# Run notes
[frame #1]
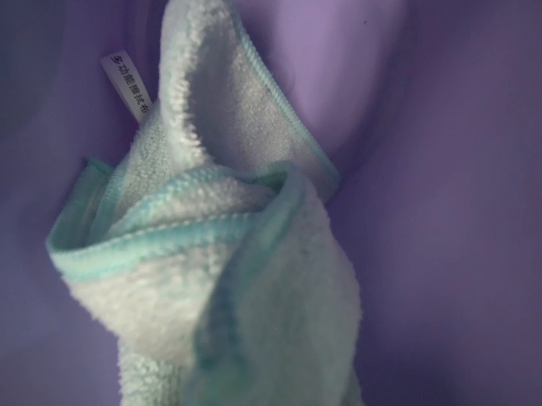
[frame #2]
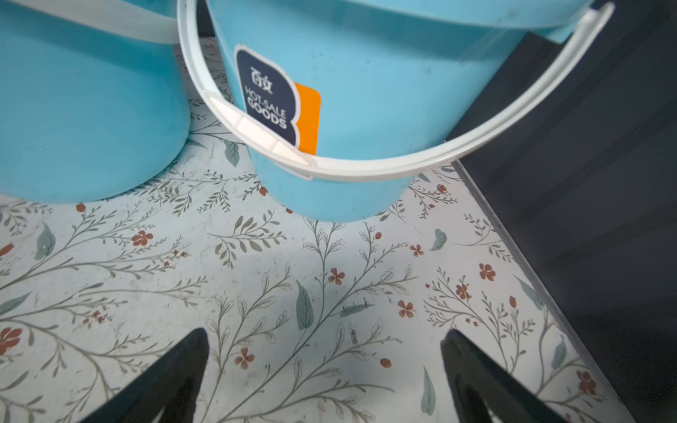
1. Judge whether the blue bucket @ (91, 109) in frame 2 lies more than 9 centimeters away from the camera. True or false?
true
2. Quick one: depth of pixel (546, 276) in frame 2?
25.5 centimeters
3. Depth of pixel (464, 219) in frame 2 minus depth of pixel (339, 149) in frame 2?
13.2 centimeters
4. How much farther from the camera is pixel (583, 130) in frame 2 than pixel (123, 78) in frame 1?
9.0 centimeters
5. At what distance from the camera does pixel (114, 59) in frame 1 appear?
13.0 centimeters
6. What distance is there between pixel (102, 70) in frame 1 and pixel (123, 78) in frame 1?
1.0 centimeters
